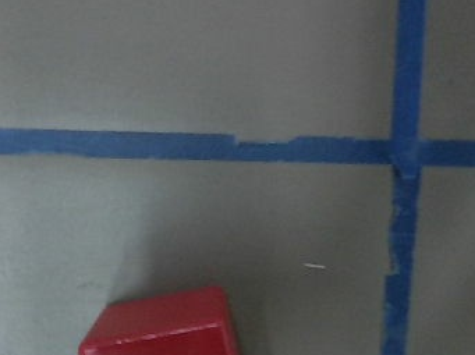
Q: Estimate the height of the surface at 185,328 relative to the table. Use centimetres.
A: 4.8
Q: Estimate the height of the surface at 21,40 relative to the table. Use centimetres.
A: 0.0
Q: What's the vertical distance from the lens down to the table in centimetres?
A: 24.0
